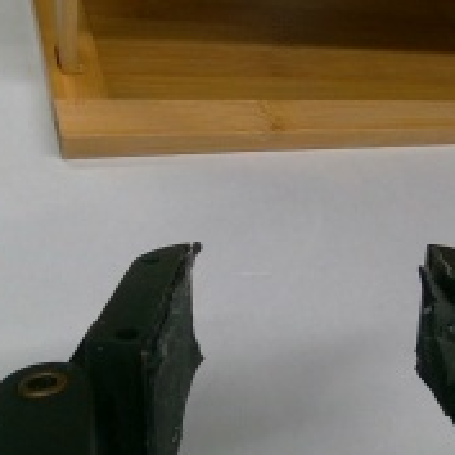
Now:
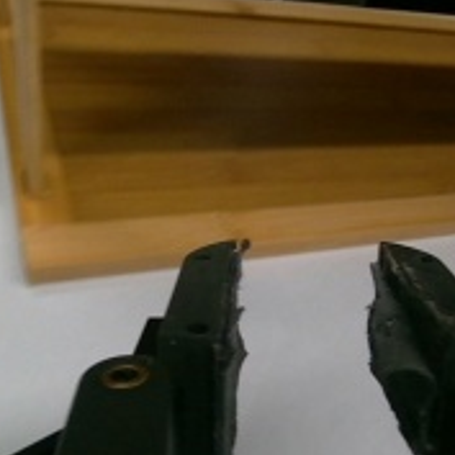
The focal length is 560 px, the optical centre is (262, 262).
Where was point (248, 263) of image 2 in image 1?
[287, 153]
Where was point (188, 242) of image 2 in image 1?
[228, 126]
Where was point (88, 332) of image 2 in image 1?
[126, 206]
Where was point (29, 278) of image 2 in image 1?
[64, 151]
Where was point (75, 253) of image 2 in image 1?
[112, 127]
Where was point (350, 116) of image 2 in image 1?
[391, 22]
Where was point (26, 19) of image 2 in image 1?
out of view
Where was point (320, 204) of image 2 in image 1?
[360, 101]
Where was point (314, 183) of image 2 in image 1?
[355, 82]
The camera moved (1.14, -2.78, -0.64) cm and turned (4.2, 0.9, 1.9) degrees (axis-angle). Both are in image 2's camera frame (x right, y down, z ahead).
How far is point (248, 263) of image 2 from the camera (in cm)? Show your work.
In image 1: (287, 153)
Lens distortion: small
Without the rotation = (287, 153) rotated by (-4.2, -0.9, -1.9) degrees = (275, 195)
Disparity in y = 195 − 263 = -68 px
Pixels from centre = 195 − 262 = -67 px
Depth = (focal length × move down − pixels from centre × move ahead) ÷ disparity = (560 × (-2.78) − (-67) × (-0.64)) ÷ (-68) = (-1556.8 − 42.88) ÷ (-68) = -1599.68 ÷ (-68) = 23.5 cm
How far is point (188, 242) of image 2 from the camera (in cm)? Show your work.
In image 1: (228, 126)
Lens distortion: small
Without the rotation = (228, 126) rotated by (-4.2, -0.9, -1.9) degrees = (216, 170)
Disparity in y = 170 − 242 = -72 px
Pixels from centre = 170 − 262 = -92 px
Depth = (focal length × move down − pixels from centre × move ahead) ÷ disparity = (560 × (-2.78) − (-92) × (-0.64)) ÷ (-72) = (-1556.8 − 58.88) ÷ (-72) = -1615.68 ÷ (-72) = 22.4 cm
